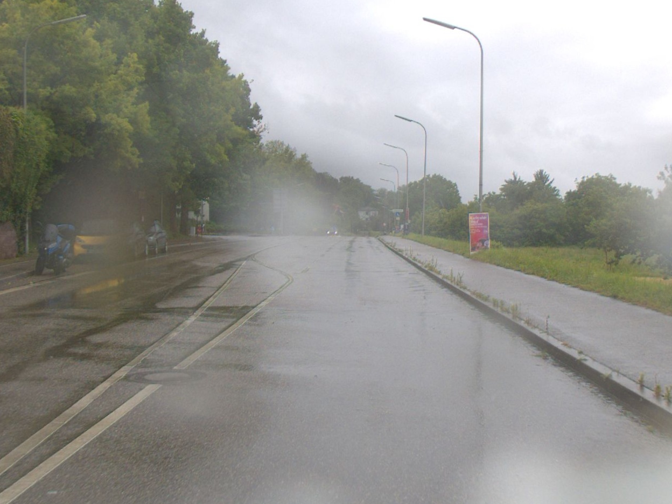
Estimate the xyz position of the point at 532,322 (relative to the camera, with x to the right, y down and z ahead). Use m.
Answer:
(2.81, 0.96, 12.38)

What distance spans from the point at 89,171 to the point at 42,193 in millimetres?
10391

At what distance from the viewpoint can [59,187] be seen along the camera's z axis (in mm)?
46277

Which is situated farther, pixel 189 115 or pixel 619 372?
pixel 189 115

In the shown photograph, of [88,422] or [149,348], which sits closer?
[88,422]

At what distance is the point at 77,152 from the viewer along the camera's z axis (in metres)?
47.2

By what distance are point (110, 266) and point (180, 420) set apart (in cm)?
2424

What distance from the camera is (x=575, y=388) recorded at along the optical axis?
26.9ft

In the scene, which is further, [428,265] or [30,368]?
[428,265]

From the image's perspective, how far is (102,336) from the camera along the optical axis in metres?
11.3

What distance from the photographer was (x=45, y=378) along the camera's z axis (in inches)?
334

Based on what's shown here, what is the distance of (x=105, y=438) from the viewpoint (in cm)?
633

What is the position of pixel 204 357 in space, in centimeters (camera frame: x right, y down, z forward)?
(-147, 113, 984)

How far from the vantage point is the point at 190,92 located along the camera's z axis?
51.7m

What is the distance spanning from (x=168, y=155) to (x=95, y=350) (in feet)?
115

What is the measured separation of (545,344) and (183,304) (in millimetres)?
7156

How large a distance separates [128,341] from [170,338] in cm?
61

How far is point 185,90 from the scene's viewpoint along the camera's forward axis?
45.0m

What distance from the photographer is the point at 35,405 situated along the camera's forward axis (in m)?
7.29

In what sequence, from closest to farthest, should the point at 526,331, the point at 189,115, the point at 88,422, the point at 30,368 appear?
the point at 88,422, the point at 30,368, the point at 526,331, the point at 189,115

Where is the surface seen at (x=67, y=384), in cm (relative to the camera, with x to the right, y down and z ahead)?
(-247, 116, 815)

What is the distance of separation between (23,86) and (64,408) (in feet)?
104

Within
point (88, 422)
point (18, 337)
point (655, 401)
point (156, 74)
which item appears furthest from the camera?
point (156, 74)
